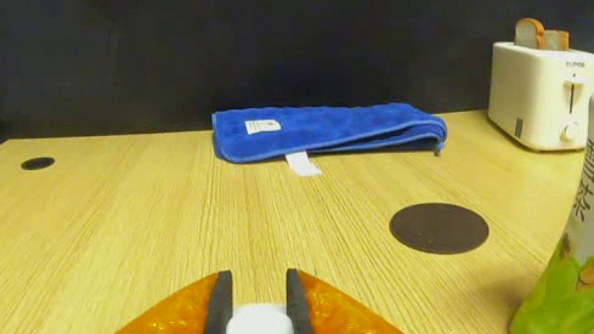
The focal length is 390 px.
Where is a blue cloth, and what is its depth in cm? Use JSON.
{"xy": [321, 128], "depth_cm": 55.2}
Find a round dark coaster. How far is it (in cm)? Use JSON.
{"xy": [440, 228], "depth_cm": 31.2}
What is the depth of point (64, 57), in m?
0.578
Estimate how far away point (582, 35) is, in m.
0.476
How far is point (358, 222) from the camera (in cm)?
34.7
